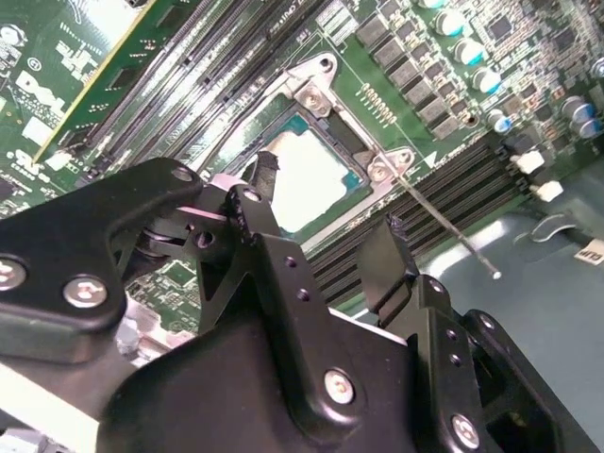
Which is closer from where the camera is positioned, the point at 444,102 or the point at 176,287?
the point at 444,102

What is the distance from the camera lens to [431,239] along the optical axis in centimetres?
20.1

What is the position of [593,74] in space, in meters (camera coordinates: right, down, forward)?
(0.120, -0.062, 0.152)

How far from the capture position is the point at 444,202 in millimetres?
186

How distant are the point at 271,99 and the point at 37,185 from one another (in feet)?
0.42

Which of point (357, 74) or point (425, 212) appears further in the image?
point (425, 212)

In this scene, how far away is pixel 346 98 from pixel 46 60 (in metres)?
0.12

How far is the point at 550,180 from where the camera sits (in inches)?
6.43

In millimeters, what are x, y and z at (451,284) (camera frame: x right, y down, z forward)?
(80, 32, 197)

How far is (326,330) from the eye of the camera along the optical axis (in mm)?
72

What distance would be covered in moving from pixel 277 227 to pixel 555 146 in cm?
14.6

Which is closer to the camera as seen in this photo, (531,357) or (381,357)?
(381,357)

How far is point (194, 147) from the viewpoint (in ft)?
0.56

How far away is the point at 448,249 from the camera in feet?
0.67

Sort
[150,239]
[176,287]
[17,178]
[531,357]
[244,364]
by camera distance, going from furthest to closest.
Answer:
[176,287] > [17,178] > [531,357] > [150,239] > [244,364]

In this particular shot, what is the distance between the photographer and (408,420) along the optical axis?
7.1 centimetres

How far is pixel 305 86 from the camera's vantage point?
15.3cm

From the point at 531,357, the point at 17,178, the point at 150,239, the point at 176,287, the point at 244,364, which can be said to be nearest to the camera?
the point at 244,364

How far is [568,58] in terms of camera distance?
0.490ft

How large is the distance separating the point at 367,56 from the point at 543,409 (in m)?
0.13

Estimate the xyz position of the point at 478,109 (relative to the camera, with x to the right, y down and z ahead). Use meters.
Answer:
(0.077, -0.050, 0.161)

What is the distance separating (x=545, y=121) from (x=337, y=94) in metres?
0.09

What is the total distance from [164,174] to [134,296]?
0.16m
